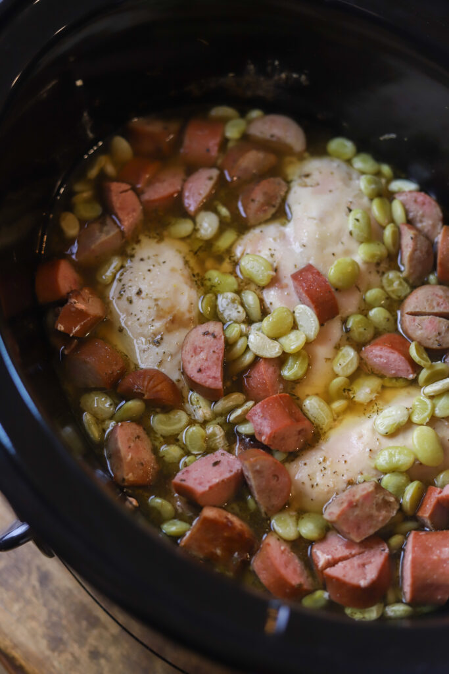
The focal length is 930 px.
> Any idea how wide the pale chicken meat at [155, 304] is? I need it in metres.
Close to 0.043 m.
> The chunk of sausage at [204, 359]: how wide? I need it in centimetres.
About 2.0 cm, judging by the image.
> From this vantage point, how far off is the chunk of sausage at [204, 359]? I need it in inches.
I'd estimate 17.4 in.
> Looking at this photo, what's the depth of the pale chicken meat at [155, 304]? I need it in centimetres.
45.8 cm or so.
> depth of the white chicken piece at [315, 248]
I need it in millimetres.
Close to 468 mm.
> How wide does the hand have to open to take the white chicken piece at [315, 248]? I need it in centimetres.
It measures about 7.8 cm.
